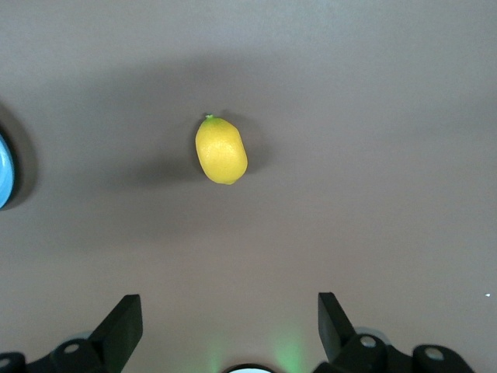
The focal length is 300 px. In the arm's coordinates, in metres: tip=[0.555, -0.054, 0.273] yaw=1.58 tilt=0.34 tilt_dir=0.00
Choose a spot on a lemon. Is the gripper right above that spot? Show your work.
Lemon: at (221, 153)
Spot straight below the gripper: (239, 154)
Gap right in the picture ≈ -0.022 m
Gap up in the picture ≈ 0.003 m
Picture right, in the arm's axes = (cos(yaw), sin(yaw)) = (cos(1.58), sin(1.58)) = (-0.009, 1.000)
Picture up, in the arm's axes = (-sin(yaw), cos(yaw)) = (-1.000, -0.009)
Move = gap right × picture right + gap up × picture up = -0.022 × (-0.009, 1.000) + 0.003 × (-1.000, -0.009) = (-0.003, -0.022) m
Goal = tip + move = (0.555, -0.054) + (-0.003, -0.022) = (0.552, -0.076) m
Distance to move = √((-0.003)² + (-0.022)²) = 0.022 m
Lined up (within 0.02 m)? 0.022 ≥ 0.02, so no
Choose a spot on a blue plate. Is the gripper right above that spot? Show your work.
Blue plate: at (5, 157)
Spot straight below the gripper: (239, 154)
Gap right in the picture ≈ -0.312 m
Gap up in the picture ≈ -0.008 m
Picture right, in the arm's axes = (cos(yaw), sin(yaw)) = (cos(1.58), sin(1.58)) = (-0.009, 1.000)
Picture up, in the arm's axes = (-sin(yaw), cos(yaw)) = (-1.000, -0.009)
Move = gap right × picture right + gap up × picture up = -0.312 × (-0.009, 1.000) + (-0.008) × (-1.000, -0.009) = (0.011, -0.312) m
Goal = tip + move = (0.555, -0.054) + (0.011, -0.312) = (0.566, -0.366) m
Distance to move = √(0.011² + (-0.312)²) = 0.312 m
Lined up (within 0.02 m)? 0.312 ≥ 0.02, so no
